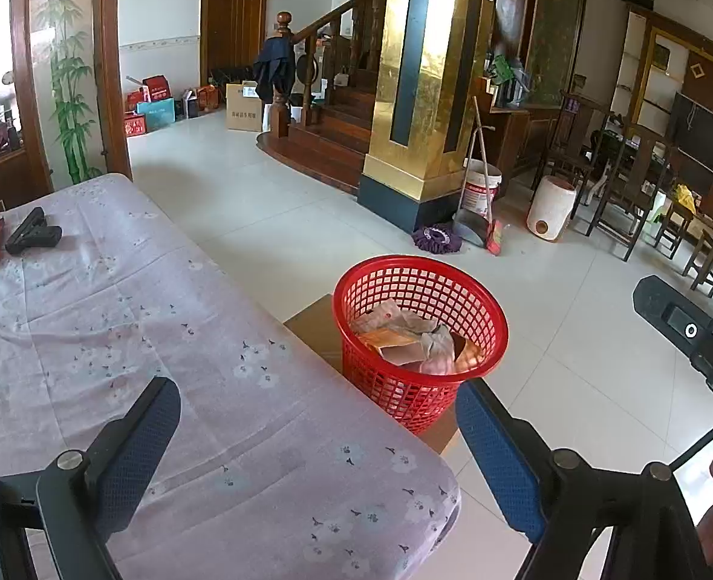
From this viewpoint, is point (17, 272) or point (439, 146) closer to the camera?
point (17, 272)

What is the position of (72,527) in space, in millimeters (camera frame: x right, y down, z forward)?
(-52, 46, 44)

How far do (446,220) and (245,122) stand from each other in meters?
2.253

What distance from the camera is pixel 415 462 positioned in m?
0.292

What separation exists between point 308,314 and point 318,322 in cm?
2.6

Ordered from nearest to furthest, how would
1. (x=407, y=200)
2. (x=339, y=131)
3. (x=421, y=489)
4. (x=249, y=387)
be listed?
(x=421, y=489)
(x=249, y=387)
(x=407, y=200)
(x=339, y=131)

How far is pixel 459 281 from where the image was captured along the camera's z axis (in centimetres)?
48.8

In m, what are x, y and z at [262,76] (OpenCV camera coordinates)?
(-0.725, -1.716, 2.567)

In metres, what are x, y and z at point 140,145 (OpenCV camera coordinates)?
(-2.056, -1.400, 2.947)

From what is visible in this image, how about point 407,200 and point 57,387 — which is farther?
point 407,200

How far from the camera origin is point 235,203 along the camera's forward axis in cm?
221.5

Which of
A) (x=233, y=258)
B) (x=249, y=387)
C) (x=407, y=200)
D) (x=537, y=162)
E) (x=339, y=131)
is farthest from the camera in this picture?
(x=537, y=162)

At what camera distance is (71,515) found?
4.6cm

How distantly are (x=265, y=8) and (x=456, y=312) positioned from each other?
528.9 cm

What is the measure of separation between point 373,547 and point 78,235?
0.616 m

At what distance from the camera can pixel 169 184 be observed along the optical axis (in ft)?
7.702

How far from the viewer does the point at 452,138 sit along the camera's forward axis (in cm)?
191.8

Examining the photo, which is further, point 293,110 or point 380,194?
point 293,110

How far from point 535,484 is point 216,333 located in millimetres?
364

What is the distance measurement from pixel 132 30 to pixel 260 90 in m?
2.177

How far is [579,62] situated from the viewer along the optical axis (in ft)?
11.457

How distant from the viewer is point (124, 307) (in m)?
0.392

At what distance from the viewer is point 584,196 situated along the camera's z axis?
2989 mm
